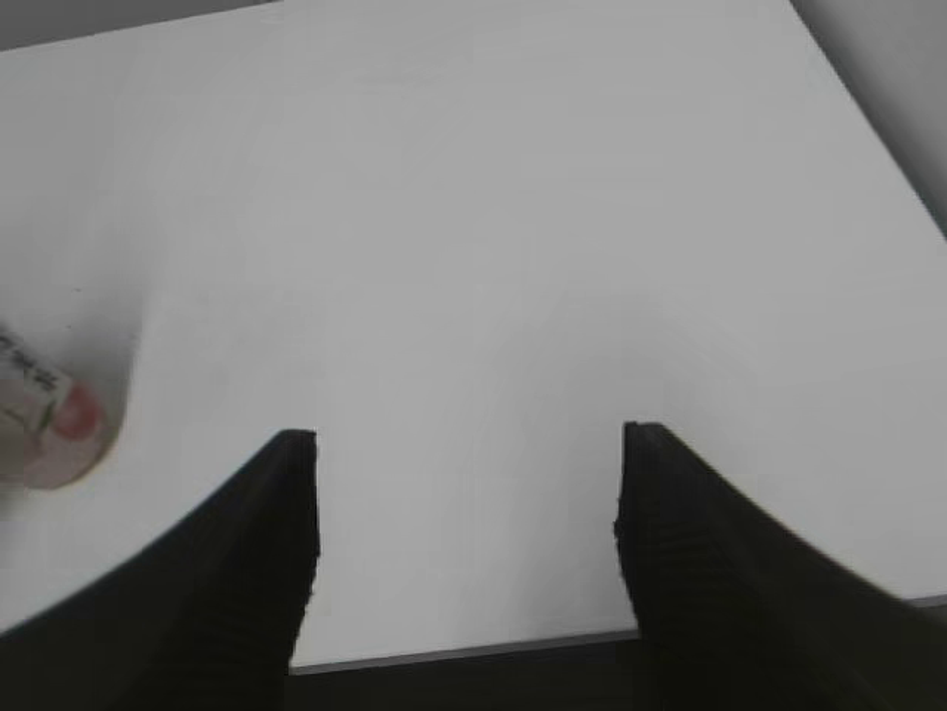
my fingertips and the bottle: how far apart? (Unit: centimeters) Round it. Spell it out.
thirty-four centimetres
